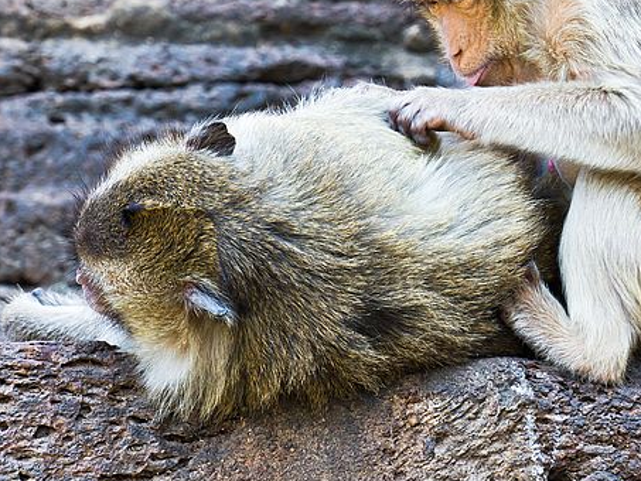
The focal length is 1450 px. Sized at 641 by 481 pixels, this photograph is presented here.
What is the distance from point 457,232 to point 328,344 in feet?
1.31

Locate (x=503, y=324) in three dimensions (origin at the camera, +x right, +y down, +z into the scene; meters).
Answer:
(0.42, 0.20, 3.33)

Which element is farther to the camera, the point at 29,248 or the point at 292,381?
the point at 29,248

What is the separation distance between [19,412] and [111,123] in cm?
229

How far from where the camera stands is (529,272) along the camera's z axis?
332cm

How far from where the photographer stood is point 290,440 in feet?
10.7

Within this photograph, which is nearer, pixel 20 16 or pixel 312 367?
pixel 312 367

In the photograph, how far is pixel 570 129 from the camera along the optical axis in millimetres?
3222

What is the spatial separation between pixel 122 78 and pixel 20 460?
2487 mm

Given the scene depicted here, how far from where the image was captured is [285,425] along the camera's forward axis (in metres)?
3.27

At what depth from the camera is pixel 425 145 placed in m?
3.39

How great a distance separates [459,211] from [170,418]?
796 millimetres

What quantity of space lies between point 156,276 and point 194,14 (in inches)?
102

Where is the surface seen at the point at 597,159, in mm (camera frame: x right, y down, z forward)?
(624, -183, 3221)

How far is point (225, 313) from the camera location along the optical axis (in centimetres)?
303

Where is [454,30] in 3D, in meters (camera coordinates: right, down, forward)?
(0.34, -0.53, 3.60)

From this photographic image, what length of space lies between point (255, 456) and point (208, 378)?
0.22 metres

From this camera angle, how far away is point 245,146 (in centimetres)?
332

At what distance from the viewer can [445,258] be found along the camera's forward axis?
3.24m

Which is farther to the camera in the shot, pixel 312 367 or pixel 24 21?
pixel 24 21

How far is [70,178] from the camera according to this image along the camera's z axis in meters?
5.30
